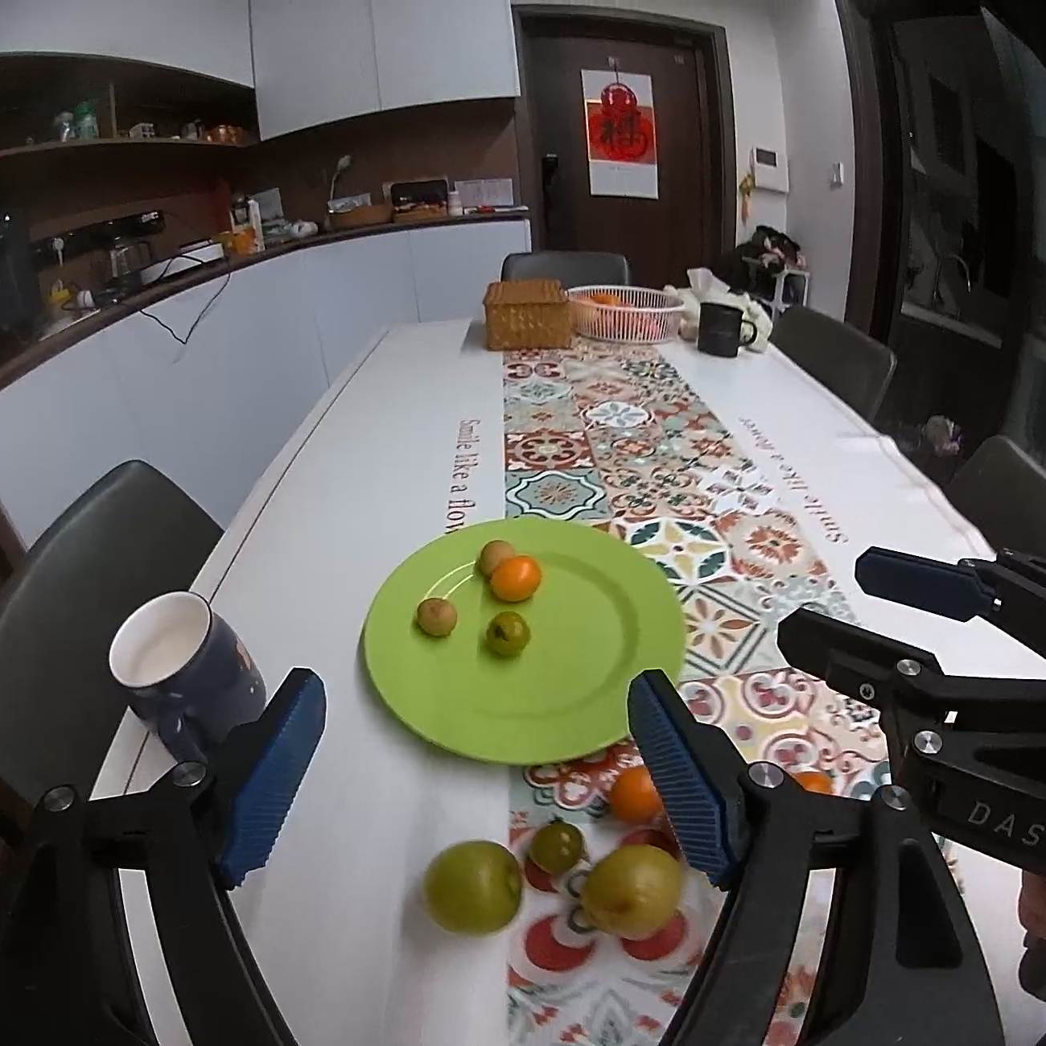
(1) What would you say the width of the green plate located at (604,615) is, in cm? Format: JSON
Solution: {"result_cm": 21.5}
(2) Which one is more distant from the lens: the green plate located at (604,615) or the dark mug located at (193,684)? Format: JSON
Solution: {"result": "green plate"}
